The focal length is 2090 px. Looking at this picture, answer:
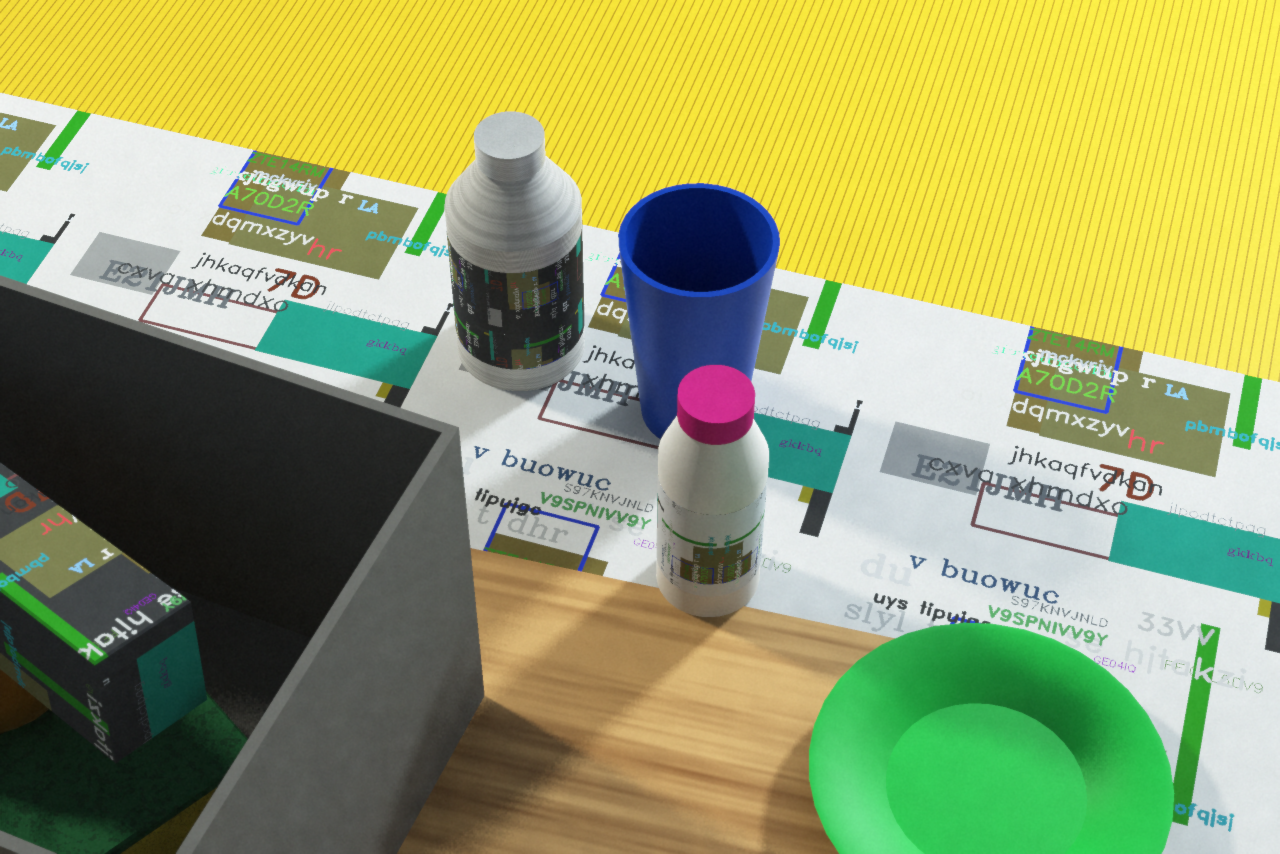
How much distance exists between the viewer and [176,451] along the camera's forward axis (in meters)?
0.81

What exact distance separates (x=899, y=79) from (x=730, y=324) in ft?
3.98

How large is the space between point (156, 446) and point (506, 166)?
0.19 m

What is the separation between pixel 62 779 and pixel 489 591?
195 millimetres

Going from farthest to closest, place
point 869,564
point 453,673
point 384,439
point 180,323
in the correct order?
point 180,323
point 869,564
point 453,673
point 384,439

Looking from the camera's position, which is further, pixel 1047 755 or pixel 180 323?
pixel 180 323

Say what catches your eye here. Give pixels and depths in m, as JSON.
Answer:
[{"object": "plate", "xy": [987, 751], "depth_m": 0.836}, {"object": "cup", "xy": [694, 258], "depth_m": 0.924}]

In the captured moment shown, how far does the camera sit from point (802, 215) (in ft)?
6.26

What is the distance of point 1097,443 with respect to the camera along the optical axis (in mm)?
948

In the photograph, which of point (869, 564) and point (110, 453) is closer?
point (110, 453)

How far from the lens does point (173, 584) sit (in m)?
0.89

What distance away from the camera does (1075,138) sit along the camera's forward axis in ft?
6.49

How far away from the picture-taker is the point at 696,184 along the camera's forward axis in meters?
0.90

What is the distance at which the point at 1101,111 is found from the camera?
2002mm

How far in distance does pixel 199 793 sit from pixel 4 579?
13.3cm

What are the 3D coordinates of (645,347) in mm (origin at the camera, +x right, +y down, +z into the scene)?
(2, -34, 900)

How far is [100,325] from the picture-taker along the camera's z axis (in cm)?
76.4

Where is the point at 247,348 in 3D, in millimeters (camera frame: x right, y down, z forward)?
(-185, -37, 984)
